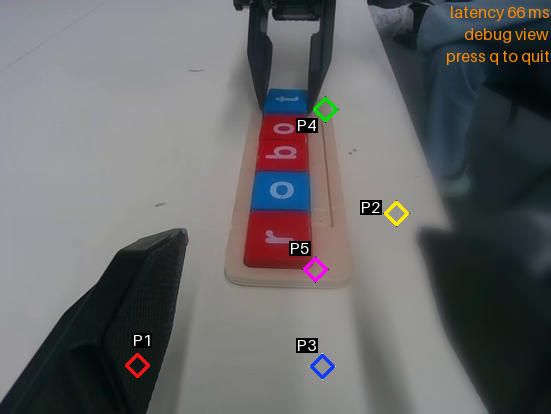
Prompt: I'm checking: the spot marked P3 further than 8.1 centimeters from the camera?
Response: yes

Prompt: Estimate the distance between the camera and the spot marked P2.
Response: Depth: 19.1 centimeters.

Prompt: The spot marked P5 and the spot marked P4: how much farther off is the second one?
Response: Around 10.4 centimeters, I think.

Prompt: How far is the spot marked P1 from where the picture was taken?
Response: Estimated at 6.8 centimeters.

